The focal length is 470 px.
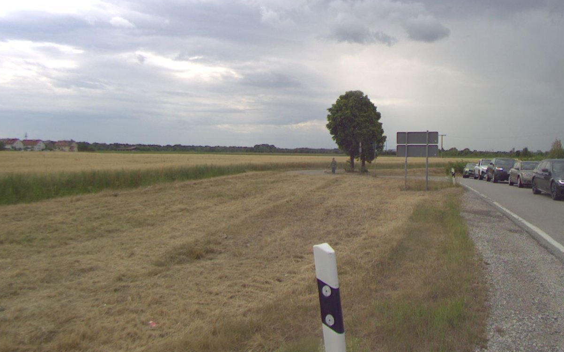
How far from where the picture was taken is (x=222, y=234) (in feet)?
30.6

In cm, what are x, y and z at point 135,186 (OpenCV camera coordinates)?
(-666, 44, 2213)

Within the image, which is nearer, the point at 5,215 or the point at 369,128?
the point at 5,215

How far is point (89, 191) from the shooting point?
774 inches

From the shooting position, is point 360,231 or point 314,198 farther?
point 314,198

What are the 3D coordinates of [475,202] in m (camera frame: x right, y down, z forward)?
(6.50, 0.88, 15.09)

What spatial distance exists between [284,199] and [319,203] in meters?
1.52

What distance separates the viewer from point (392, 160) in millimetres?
73354

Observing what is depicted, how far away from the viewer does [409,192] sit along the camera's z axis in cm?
2041

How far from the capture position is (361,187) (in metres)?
23.7

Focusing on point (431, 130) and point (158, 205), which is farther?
point (431, 130)

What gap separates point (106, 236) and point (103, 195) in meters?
8.51

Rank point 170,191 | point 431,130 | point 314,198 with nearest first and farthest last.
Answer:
point 314,198, point 170,191, point 431,130

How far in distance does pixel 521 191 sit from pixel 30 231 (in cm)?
1778

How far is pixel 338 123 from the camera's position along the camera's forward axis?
153 feet

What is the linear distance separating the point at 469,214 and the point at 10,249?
10.1 metres

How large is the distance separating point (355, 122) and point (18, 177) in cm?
3337

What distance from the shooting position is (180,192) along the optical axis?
19.4 m

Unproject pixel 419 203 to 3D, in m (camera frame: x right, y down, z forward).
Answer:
(4.67, 0.90, 15.39)

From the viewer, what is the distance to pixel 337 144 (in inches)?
1894

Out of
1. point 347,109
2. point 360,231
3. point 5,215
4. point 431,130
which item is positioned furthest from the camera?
point 347,109

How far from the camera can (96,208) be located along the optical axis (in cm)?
1383

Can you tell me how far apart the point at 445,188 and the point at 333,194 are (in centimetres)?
591
